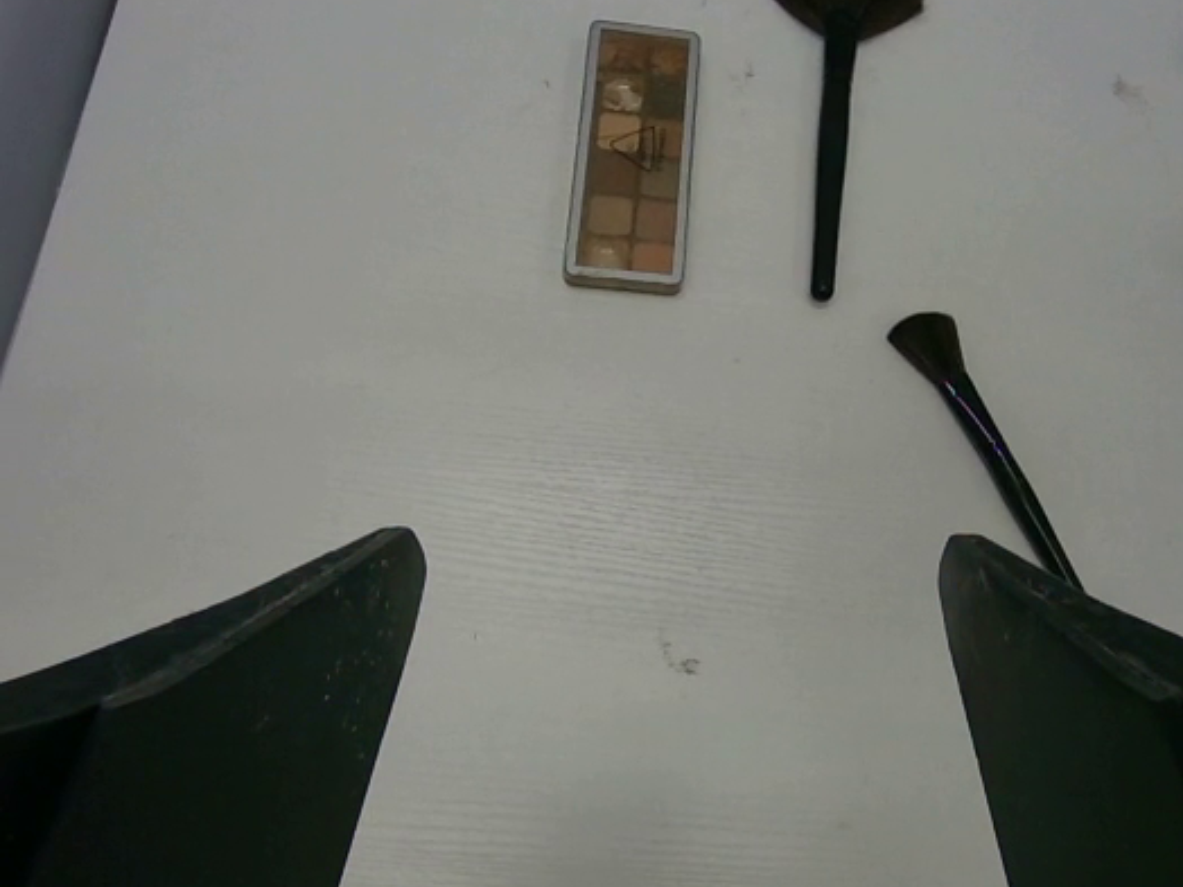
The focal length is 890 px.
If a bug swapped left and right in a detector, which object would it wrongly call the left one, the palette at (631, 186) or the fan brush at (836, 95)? the fan brush
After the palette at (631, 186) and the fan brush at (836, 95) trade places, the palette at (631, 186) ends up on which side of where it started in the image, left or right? right
